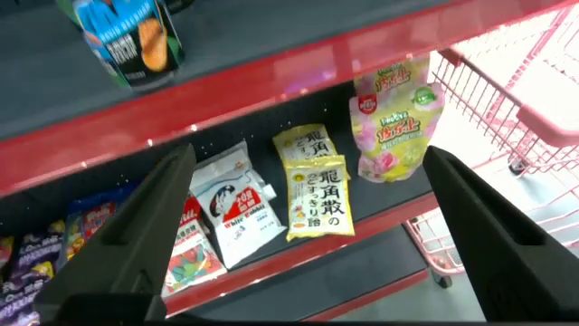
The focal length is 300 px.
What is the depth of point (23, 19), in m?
0.40
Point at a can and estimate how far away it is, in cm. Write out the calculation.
Location: (131, 39)
Endpoints: (93, 52), (171, 23)
Size in pixels = sqrt((171 - 93)^2 + (52 - 23)^2) = 83 px
True size ≈ 6.1 cm
Distance = focal length * true size / size in pixels = 300 * 6.1 / 83 = 22.0 cm
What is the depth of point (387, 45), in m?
0.27
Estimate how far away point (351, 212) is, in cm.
61.9
